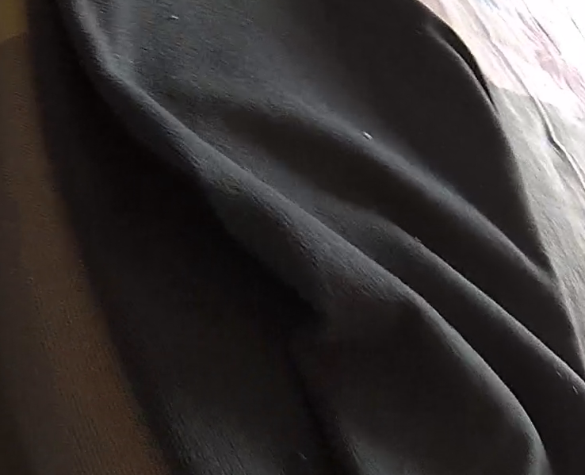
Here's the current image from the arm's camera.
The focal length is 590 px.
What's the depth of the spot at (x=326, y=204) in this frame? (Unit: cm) 19.3
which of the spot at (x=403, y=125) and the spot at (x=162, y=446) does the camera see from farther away spot at (x=403, y=125)
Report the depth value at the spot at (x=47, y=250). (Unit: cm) 14.7
